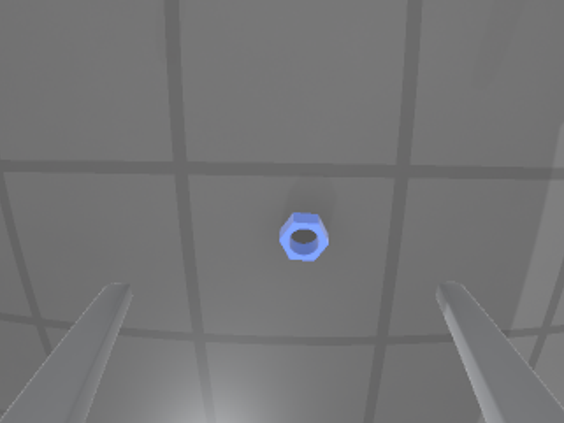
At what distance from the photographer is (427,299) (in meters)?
0.123

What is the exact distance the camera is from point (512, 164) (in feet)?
0.346

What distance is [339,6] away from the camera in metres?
0.092

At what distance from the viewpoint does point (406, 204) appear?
0.364ft
